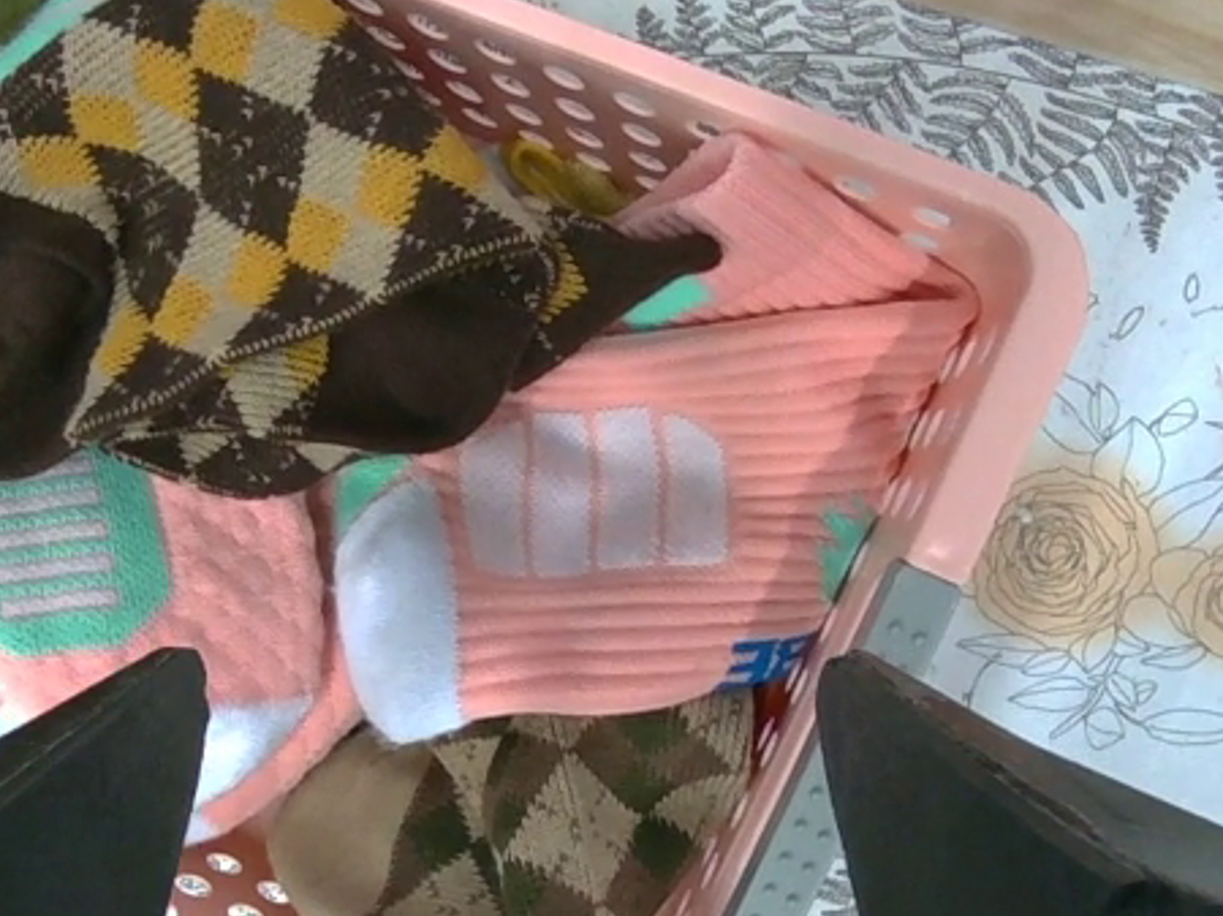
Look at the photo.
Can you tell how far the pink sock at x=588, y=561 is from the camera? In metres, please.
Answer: 0.239
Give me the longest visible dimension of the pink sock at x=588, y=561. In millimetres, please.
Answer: 113
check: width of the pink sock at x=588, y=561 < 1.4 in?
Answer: no
